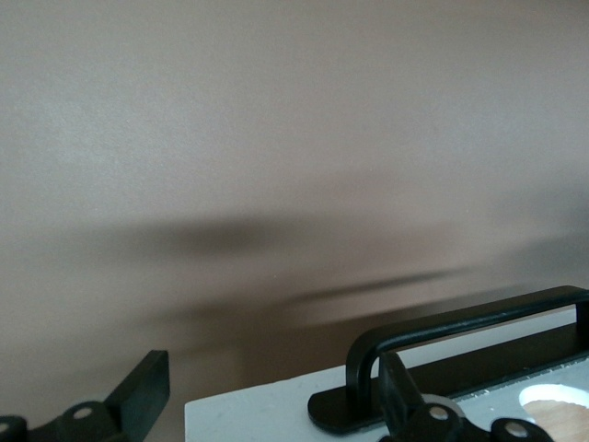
the spot at (371,348) camera range: 17.5 cm
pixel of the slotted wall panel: Not in this picture
the white panel at (267,414) distance from lens: 18.5 cm
